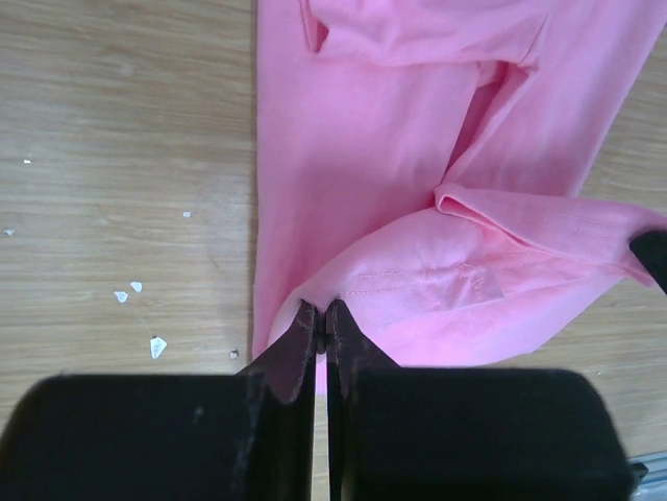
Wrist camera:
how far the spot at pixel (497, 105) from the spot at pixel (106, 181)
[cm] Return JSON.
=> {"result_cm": 20.0}
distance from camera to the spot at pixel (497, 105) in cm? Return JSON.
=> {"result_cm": 21.4}
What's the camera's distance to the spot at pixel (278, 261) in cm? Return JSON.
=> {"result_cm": 22.9}
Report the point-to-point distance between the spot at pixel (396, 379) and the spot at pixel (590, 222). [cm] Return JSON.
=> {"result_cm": 20.9}
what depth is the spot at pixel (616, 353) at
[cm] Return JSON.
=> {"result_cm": 39.6}
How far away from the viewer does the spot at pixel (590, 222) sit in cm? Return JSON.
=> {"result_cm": 20.2}
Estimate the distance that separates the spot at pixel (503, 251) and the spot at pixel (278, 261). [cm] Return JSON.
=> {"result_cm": 11.9}
